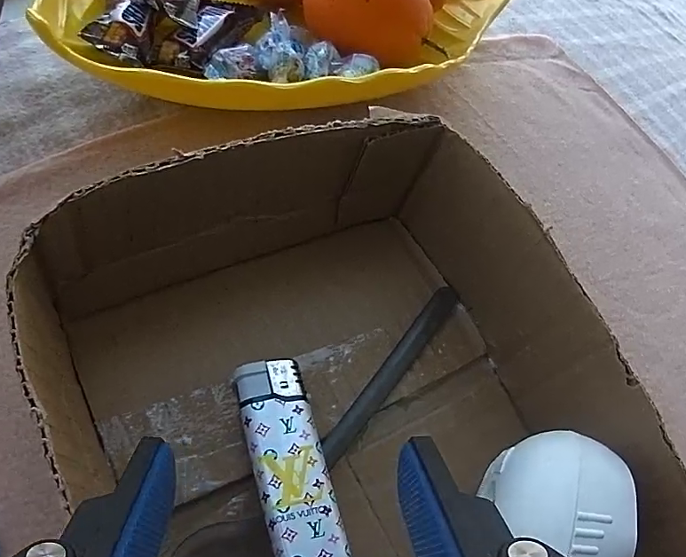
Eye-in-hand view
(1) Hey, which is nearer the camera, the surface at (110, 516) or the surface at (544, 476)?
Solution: the surface at (110, 516)
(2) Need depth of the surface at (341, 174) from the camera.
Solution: 20.7 cm
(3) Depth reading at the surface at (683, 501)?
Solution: 15.4 cm
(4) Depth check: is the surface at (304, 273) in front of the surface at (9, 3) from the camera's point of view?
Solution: yes
